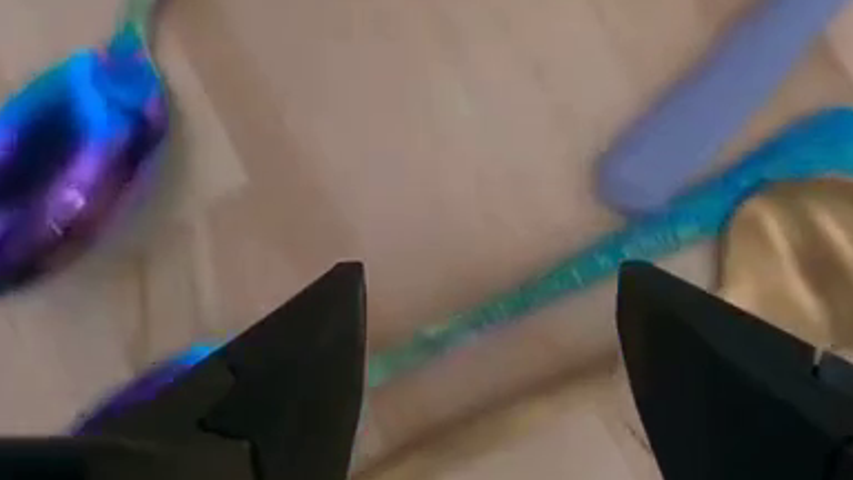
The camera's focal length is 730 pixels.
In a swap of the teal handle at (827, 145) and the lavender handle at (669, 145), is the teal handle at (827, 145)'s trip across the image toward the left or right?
left

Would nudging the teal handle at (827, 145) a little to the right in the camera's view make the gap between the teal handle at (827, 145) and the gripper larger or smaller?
larger

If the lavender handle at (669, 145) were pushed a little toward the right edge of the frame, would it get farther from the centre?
yes

